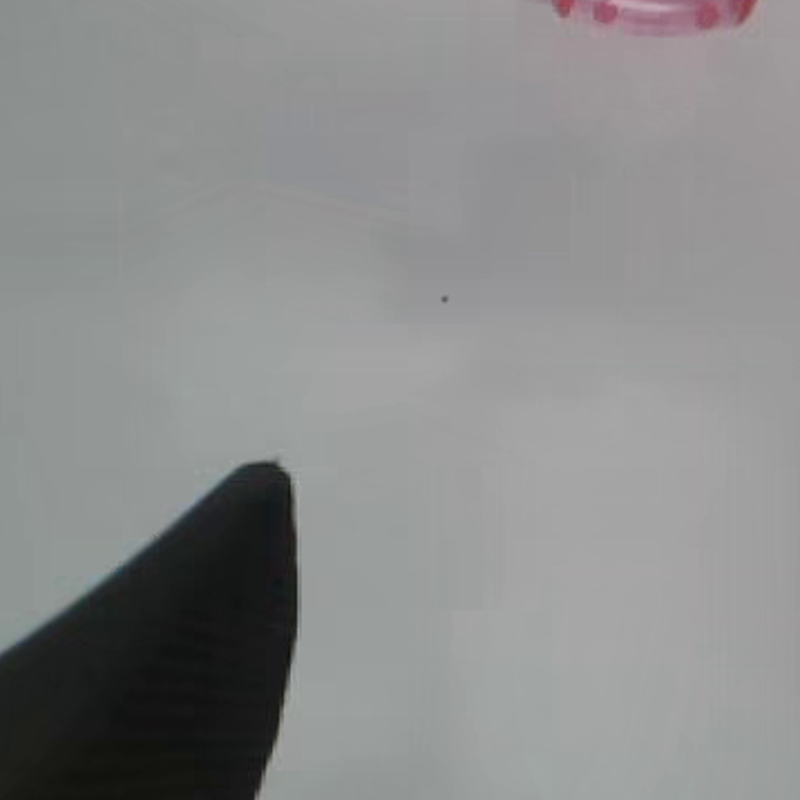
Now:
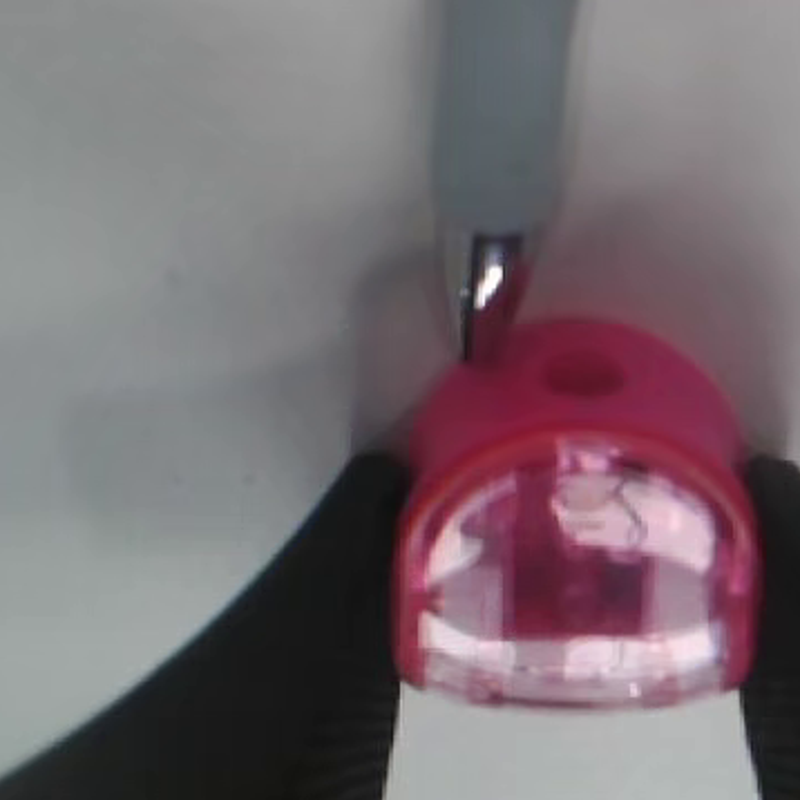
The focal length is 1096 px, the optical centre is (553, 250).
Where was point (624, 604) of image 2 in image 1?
out of view
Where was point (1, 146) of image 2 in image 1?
out of view
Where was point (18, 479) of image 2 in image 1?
out of view
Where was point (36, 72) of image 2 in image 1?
out of view
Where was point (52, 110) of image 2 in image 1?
out of view
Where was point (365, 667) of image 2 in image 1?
on the gripper
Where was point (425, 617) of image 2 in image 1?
out of view
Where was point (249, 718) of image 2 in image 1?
on the gripper
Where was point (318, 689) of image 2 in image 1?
on the gripper
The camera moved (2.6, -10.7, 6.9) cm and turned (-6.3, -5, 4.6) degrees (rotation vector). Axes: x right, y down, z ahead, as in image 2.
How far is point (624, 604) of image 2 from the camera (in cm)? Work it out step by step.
In image 1: out of view, so can't triangulate
Depth ≈ 10.2 cm
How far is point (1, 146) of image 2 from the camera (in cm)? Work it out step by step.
In image 1: out of view, so can't triangulate
Depth ≈ 9.8 cm
